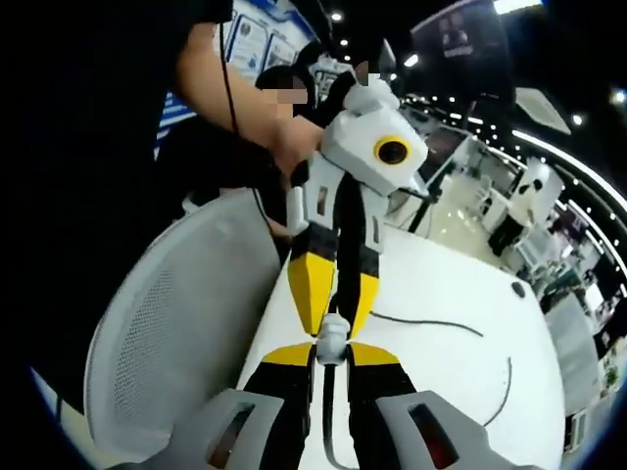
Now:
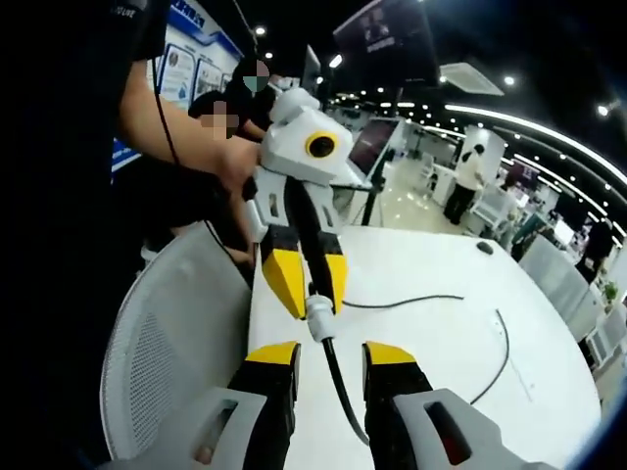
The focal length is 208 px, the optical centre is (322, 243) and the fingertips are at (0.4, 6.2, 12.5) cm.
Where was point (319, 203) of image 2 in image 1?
[371, 212]
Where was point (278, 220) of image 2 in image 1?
[322, 220]
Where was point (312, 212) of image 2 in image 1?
[360, 220]
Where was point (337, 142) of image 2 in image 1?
[410, 152]
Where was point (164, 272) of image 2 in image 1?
[198, 228]
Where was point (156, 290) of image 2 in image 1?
[186, 243]
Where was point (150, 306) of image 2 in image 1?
[174, 259]
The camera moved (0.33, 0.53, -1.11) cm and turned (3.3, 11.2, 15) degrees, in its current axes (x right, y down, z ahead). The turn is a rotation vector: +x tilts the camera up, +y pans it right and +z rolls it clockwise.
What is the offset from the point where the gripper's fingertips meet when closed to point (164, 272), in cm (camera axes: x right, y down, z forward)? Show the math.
Same point in image 1: (198, 228)
Lens distortion: too large to triangulate
Estimated depth ≈ 22.2 cm
Right of the camera ≈ -21.8 cm
Down from the camera ≈ 4.0 cm
Offset = (right, down, depth) - fingertips = (-21.8, 4.0, 22.2) - (0.4, 6.2, 12.5) = (-22.2, -2.2, 9.7) cm
Between the fingers? no
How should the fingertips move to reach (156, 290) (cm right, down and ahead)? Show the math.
Same point in image 1: (186, 243)
Lens distortion: too large to triangulate
Estimated depth ≈ 20.1 cm
Right of the camera ≈ -21.7 cm
Down from the camera ≈ 6.1 cm
Offset = (right, down, depth) - fingertips = (-21.7, 6.1, 20.1) - (0.4, 6.2, 12.5) = (-22.1, -0.1, 7.6) cm
Between the fingers? no
